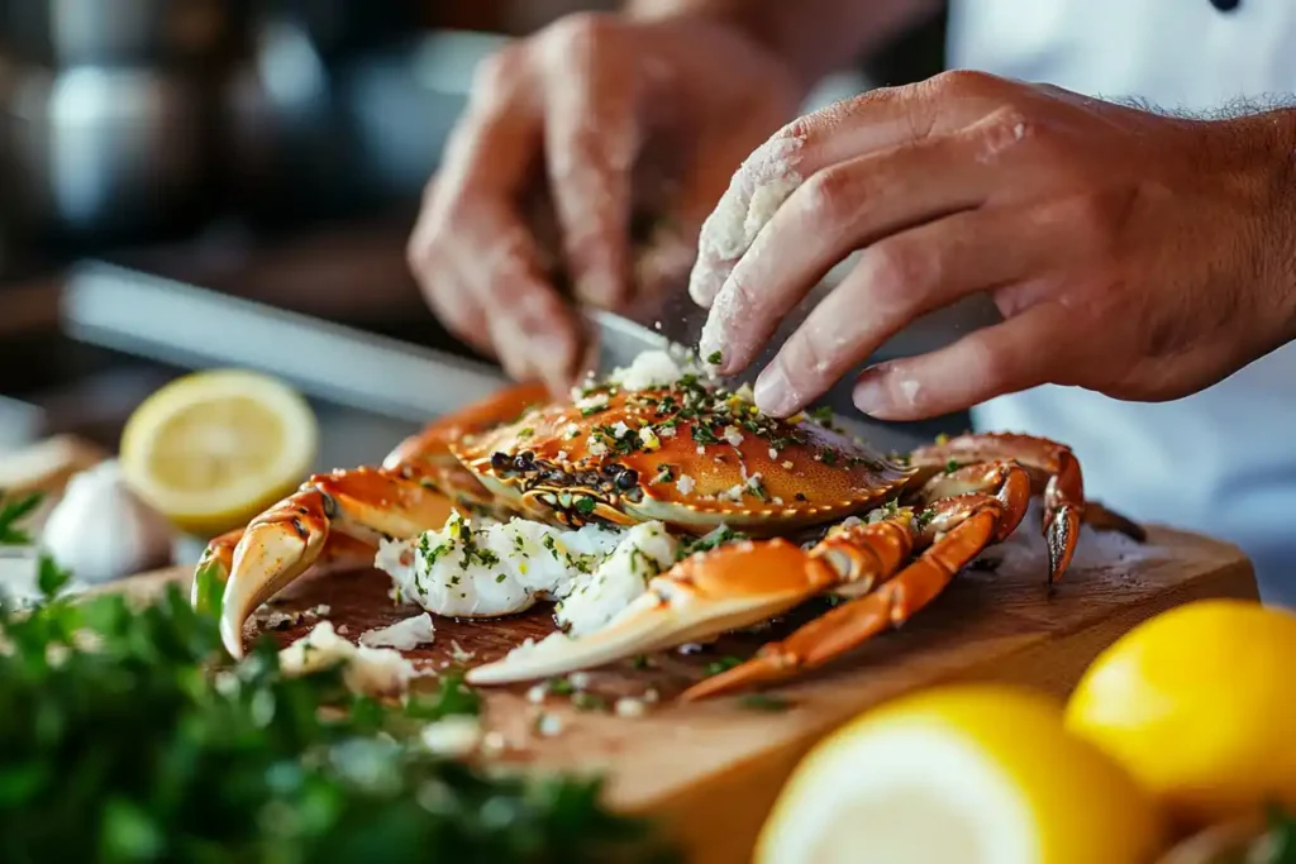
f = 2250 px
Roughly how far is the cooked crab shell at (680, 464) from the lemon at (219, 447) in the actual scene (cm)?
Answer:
roughly 26.2 cm
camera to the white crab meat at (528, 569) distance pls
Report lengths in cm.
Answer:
roughly 67.5 cm
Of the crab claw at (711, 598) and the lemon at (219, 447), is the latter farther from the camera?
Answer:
yes
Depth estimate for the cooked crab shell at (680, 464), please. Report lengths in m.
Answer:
roughly 0.670 m
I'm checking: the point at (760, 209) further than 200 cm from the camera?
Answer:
no
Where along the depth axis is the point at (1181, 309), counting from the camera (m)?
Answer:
roughly 0.636 m
